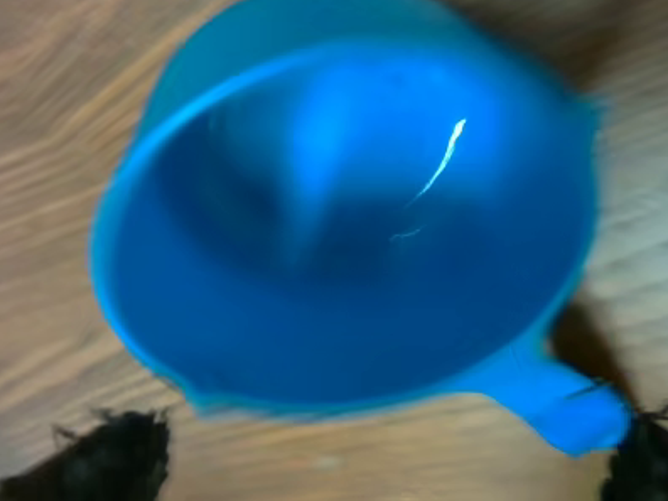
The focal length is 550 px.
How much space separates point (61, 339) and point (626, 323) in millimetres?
225

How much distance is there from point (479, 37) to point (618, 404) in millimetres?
119

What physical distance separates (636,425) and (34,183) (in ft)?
0.640

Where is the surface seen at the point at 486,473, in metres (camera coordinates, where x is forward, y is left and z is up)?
(0.210, -0.060, -0.087)

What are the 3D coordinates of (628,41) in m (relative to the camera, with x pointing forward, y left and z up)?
(0.109, -0.063, 0.045)

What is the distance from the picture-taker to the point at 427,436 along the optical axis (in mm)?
208

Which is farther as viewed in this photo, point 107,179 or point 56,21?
point 107,179

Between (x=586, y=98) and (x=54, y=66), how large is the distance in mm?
146

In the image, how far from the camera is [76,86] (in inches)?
6.59

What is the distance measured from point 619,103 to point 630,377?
8.8 cm

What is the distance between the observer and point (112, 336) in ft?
0.777

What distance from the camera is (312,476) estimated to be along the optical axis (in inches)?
9.91

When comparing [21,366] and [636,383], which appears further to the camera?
[21,366]

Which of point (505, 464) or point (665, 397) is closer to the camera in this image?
point (665, 397)

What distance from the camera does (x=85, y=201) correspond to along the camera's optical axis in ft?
0.639

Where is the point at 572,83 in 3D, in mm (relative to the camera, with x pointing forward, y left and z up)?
(118, -54, 38)

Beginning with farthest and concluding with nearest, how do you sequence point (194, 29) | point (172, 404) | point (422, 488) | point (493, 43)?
point (172, 404)
point (422, 488)
point (194, 29)
point (493, 43)

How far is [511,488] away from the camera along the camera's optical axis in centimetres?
21.0

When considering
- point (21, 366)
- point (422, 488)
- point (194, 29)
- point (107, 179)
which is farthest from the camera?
point (21, 366)

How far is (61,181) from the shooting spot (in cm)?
19.2

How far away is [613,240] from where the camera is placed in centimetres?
13.6

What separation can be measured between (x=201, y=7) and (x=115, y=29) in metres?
0.028

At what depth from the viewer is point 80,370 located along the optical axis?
0.261 meters
